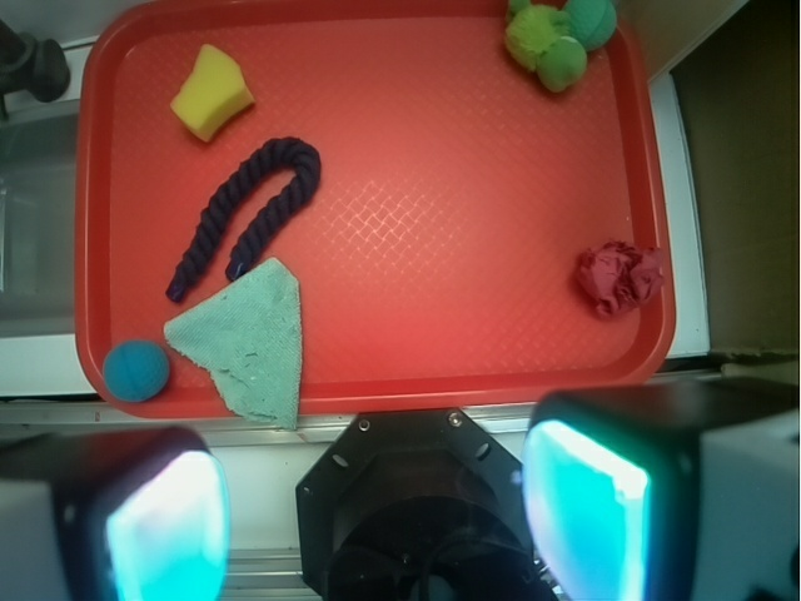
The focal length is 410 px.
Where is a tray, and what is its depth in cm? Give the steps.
Position in the image: (471, 180)
Opposite edges: (78, 209), (663, 209)
Span in the image = 663 − 78 = 585 px
Real span ≈ 43.4 cm
Depth = focal length × real span ÷ span in the image = 410 × 43.4 ÷ 585 = 30.4 cm
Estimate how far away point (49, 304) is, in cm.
31.7
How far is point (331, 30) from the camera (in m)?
0.316
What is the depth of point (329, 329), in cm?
30.4
